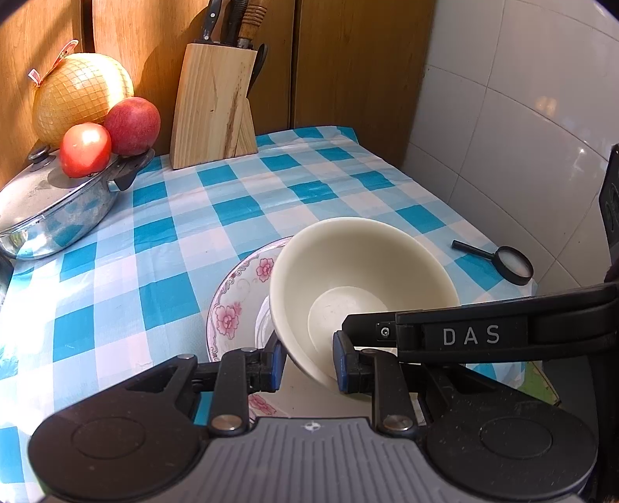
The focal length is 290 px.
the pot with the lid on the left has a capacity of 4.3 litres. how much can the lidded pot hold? the lidded pot can hold 4.3 litres.
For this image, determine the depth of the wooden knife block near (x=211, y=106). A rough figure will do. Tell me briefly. The wooden knife block near (x=211, y=106) sits about 41 cm away.
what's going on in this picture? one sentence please a black gripper is at the edge of a cream bowl over a flowered plate, on a table with a checkered cloth, a pot, some round produce, a knife block and a small magnifying glass.
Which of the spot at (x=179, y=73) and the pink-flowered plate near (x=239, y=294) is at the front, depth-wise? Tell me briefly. Pretty sure it's the pink-flowered plate near (x=239, y=294).
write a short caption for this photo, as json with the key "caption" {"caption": "a robot gripper reaching for a cream bowl on a checkered tablecloth"}
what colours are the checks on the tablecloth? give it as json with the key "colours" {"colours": ["blue", "white"]}
